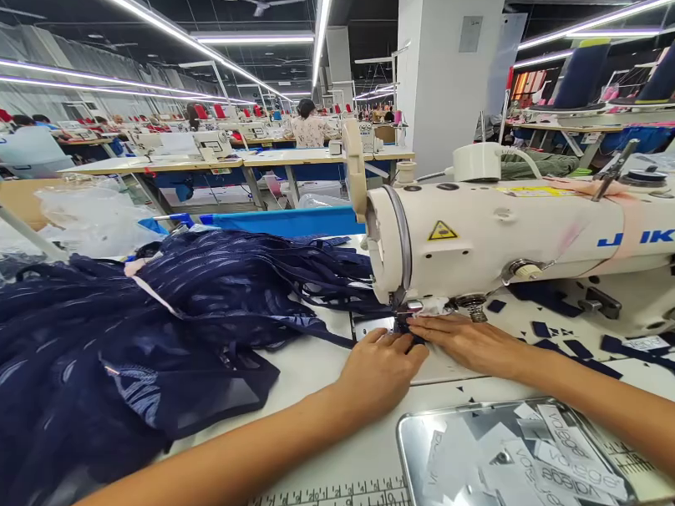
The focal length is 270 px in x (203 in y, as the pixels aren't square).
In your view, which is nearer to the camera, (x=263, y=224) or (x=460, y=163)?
(x=460, y=163)

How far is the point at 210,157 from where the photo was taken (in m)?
1.855

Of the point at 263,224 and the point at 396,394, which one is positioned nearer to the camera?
the point at 396,394

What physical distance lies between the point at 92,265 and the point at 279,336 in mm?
280

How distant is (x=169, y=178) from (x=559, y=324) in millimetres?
2376

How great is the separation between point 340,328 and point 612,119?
63.4 cm

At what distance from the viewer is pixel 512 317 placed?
1.118ft

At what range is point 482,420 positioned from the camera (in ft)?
0.768

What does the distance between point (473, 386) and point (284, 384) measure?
0.205m

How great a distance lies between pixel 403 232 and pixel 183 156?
7.891ft

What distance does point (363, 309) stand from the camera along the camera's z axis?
378 mm

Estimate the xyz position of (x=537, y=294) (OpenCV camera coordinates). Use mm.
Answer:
(303, 83, 370)

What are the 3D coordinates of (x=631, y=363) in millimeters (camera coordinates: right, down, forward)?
(334, 166, 265)

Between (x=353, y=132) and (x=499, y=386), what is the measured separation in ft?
1.166

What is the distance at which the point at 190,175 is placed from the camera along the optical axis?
2.031m

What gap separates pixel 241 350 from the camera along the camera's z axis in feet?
1.131

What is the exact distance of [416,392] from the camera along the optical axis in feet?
0.874

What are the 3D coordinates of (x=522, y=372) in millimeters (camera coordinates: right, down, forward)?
(177, 152, 235)

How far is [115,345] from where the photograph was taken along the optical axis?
26.5cm

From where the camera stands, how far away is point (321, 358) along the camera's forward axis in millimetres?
334
